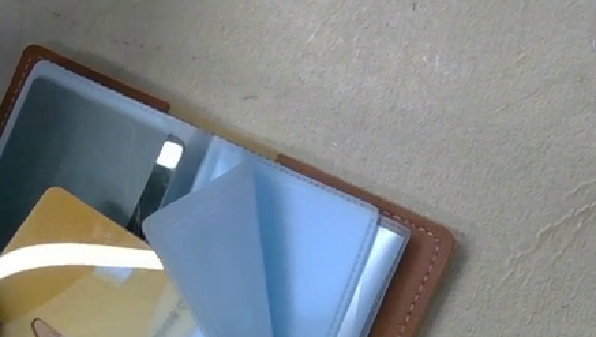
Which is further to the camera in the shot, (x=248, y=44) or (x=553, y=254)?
(x=248, y=44)

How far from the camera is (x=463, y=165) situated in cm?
16.1

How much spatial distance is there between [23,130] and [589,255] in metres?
0.17

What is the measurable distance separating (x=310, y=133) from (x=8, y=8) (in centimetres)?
12.9

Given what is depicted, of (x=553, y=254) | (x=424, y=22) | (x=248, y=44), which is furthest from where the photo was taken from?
(x=248, y=44)

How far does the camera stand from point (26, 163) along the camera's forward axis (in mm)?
195

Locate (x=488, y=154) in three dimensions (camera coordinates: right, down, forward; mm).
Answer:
(53, -4, 159)

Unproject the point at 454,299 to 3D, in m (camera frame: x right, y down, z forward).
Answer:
(0.043, 0.035, 0.154)

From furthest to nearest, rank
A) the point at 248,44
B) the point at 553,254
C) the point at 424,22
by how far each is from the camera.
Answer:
the point at 248,44 → the point at 424,22 → the point at 553,254

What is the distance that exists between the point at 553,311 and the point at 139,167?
123 mm

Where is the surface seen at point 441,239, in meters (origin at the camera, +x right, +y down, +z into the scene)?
(0.039, 0.019, 0.158)

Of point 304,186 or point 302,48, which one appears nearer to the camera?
point 304,186

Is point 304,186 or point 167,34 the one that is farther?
point 167,34

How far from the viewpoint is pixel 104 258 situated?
172 mm

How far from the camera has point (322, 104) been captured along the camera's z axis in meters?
0.18

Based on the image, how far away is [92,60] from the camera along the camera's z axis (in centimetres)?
21.8

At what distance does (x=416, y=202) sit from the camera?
0.538 ft

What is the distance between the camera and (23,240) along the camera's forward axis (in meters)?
0.17

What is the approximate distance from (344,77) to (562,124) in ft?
0.21

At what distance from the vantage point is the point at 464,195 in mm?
159

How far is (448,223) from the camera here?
15.9 centimetres

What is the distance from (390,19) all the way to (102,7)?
10.3 cm

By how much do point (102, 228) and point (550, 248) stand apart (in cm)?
12.2
